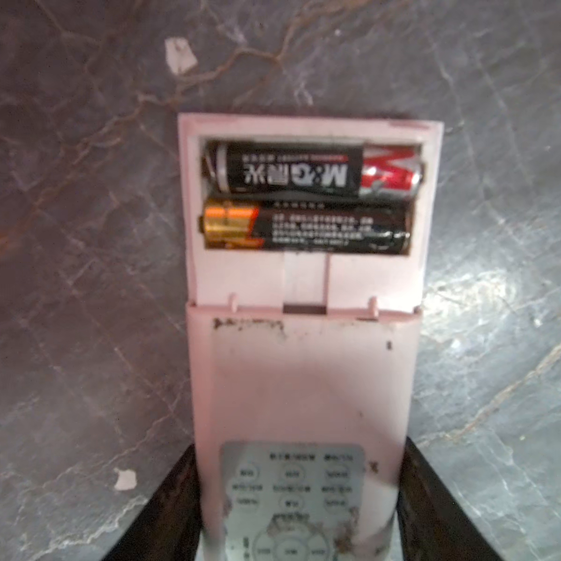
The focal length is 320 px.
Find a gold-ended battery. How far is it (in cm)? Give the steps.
Position in the image: (239, 225)
Edges: (199, 222), (410, 229)
Apparent size = sqrt((410 - 199)**2 + (229 - 222)**2) = 211 px
Actual size ~ 4.5 cm
Distance from the camera = focal length * actual size / apparent size = 320 * 4.5 / 211 = 6.8 cm
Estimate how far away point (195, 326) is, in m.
0.070
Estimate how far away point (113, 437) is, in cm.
9.8
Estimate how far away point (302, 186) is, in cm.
6.6
